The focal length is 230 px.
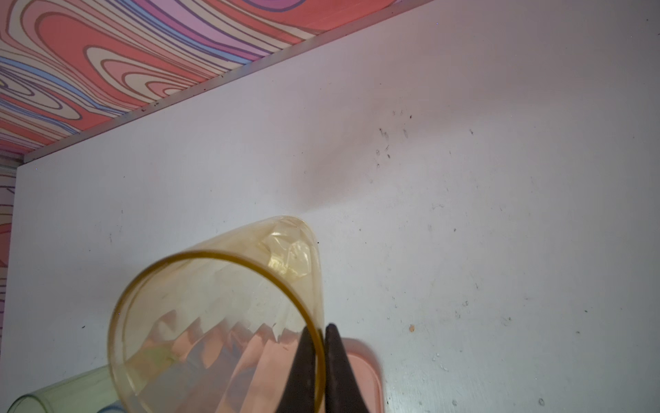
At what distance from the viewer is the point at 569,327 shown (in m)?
0.227

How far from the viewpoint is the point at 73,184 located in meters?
0.472

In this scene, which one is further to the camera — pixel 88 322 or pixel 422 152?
pixel 88 322

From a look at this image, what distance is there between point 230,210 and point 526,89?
1.338 feet

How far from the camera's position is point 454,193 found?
0.272m

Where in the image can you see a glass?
(213, 315)

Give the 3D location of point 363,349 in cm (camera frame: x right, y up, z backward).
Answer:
(5.6, -16.2, -27.6)

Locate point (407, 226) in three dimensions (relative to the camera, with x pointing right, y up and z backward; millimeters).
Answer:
(111, -25, -281)

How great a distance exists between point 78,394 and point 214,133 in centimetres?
34.0

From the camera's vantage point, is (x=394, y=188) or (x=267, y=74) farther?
(x=267, y=74)

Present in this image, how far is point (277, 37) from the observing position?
37.3 centimetres

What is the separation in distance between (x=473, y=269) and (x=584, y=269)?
9.7cm

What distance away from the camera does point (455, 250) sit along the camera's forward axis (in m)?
0.263

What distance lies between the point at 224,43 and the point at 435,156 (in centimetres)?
35.8

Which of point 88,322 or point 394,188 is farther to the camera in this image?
point 88,322

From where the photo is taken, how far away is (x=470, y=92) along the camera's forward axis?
28.2cm

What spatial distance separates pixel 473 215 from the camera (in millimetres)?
263

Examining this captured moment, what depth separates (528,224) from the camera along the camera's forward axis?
247mm
